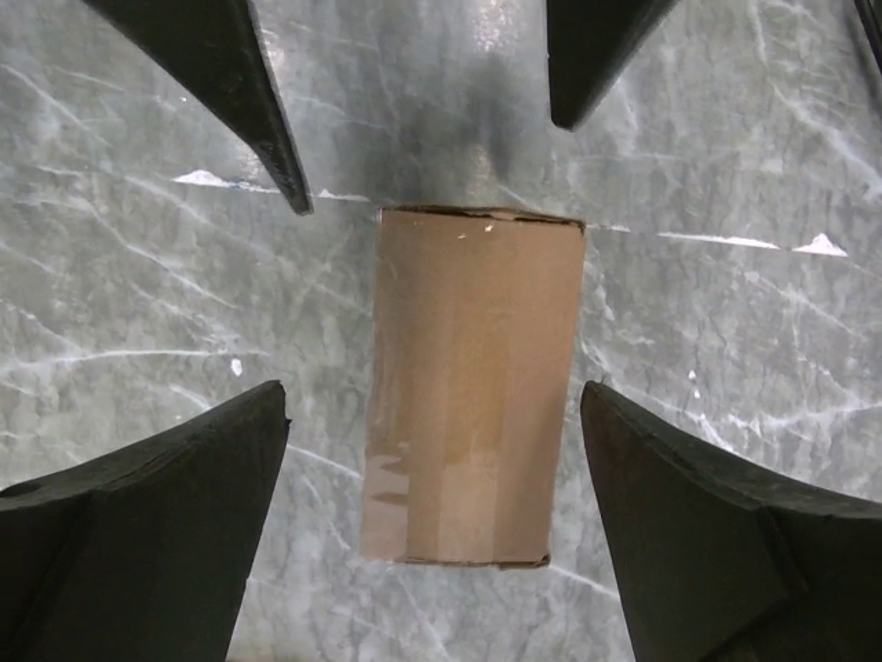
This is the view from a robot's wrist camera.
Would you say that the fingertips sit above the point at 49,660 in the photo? yep
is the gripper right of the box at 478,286 nope
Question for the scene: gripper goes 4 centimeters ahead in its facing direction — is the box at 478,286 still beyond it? nope
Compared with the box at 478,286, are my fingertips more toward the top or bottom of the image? bottom
